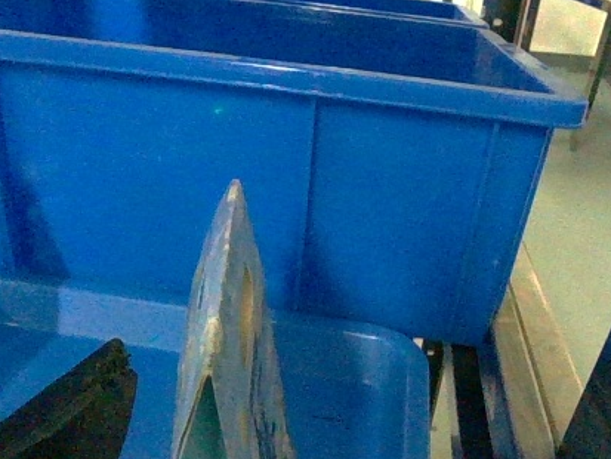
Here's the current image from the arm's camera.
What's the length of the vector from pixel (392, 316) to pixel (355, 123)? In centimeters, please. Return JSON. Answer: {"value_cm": 12.9}
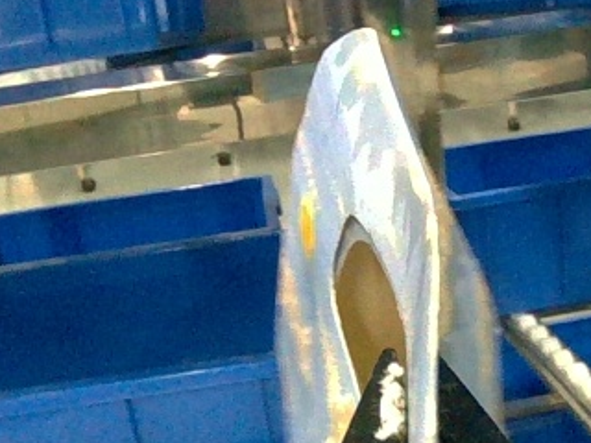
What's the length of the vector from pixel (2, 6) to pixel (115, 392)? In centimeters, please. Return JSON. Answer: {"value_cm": 33.2}
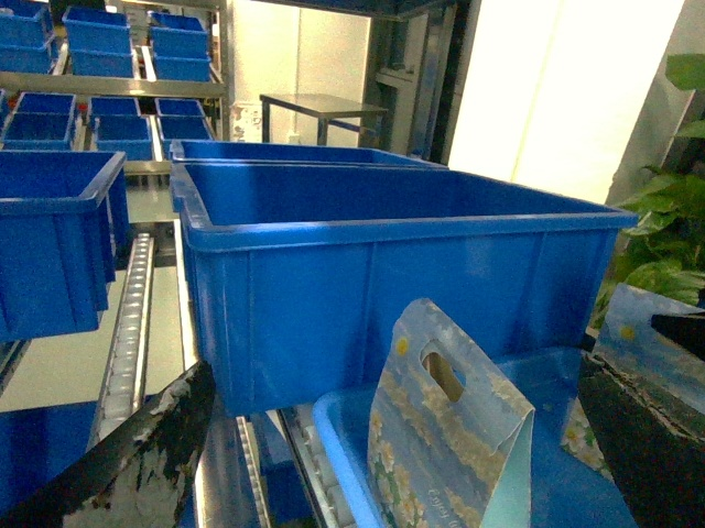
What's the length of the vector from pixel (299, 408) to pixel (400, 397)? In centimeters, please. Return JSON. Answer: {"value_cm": 16.5}
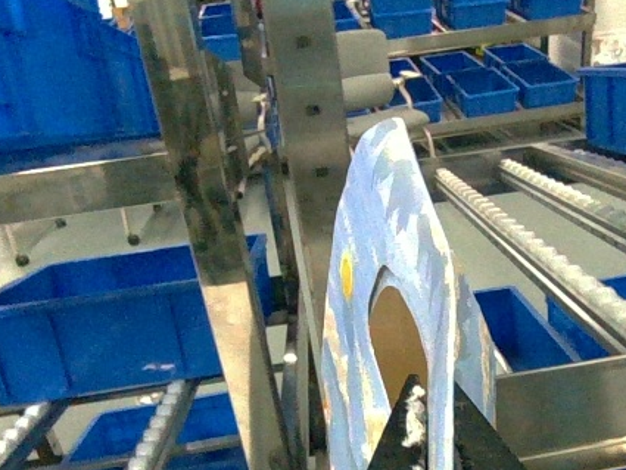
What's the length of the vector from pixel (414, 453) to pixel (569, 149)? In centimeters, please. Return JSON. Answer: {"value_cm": 130.8}
